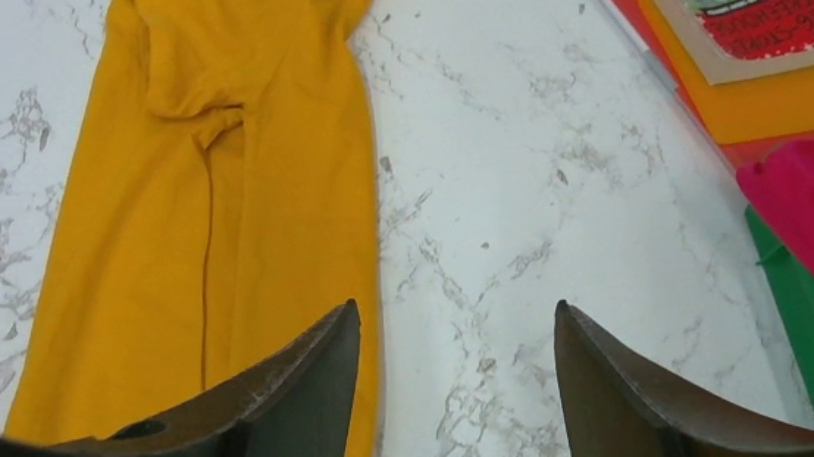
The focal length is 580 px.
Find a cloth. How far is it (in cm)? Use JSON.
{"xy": [219, 219], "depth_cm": 38.6}
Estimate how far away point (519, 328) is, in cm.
37.0
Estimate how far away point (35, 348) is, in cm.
34.1
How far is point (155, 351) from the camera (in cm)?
34.3
